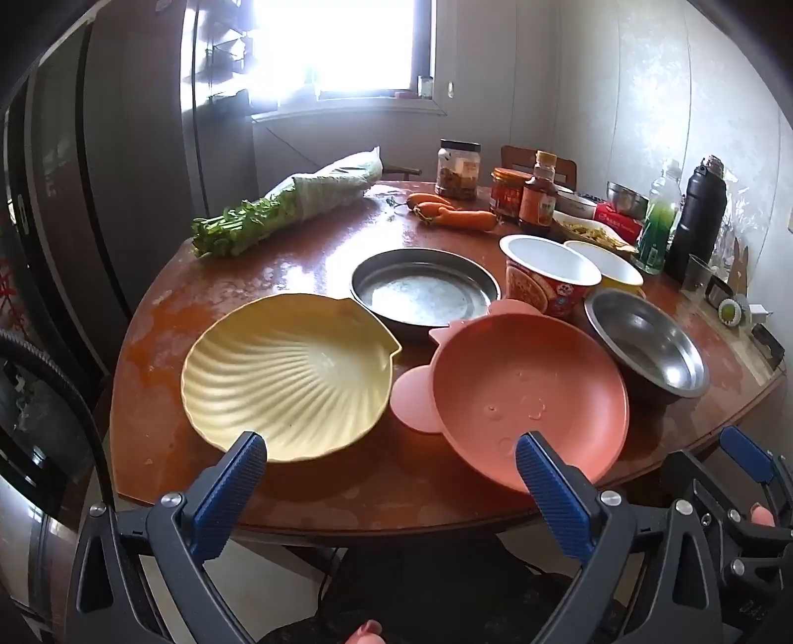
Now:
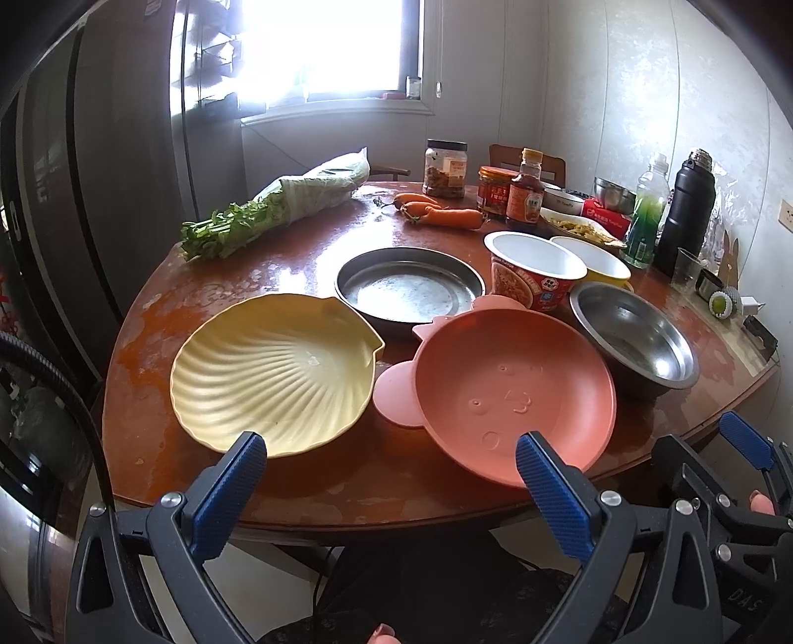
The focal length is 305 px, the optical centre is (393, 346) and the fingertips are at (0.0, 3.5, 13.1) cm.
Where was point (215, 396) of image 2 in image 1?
[227, 397]
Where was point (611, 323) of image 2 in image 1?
[624, 330]
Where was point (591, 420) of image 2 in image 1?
[604, 428]
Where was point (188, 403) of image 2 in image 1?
[199, 404]
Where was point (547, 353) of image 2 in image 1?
[563, 359]
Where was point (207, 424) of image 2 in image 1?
[219, 425]
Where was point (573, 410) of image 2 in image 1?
[587, 417]
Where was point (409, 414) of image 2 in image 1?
[426, 420]
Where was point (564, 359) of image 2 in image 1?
[579, 366]
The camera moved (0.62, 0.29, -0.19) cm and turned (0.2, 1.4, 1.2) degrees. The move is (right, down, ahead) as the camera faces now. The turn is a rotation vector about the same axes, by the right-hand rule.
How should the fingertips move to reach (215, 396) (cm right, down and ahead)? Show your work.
In image 1: (227, 397)
Lens distortion: too large to triangulate
Estimated depth ≈ 17.7 cm
Right of the camera ≈ -12.0 cm
Down from the camera ≈ 3.3 cm
From the fingertips = (right, down, depth) − fingertips = (-12.0, 3.3, 17.7) − (0.0, 3.5, 13.1) = (-12.0, -0.2, 4.6) cm
Between the fingers? no
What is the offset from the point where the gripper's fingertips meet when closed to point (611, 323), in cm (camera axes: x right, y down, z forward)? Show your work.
In image 1: (624, 330)
Lens distortion: too large to triangulate
Estimated depth ≈ 25.6 cm
Right of the camera ≈ 22.5 cm
Down from the camera ≈ -2.4 cm
From the fingertips = (right, down, depth) − fingertips = (22.5, -2.4, 25.6) − (0.0, 3.5, 13.1) = (22.5, -5.9, 12.5) cm
Between the fingers? no
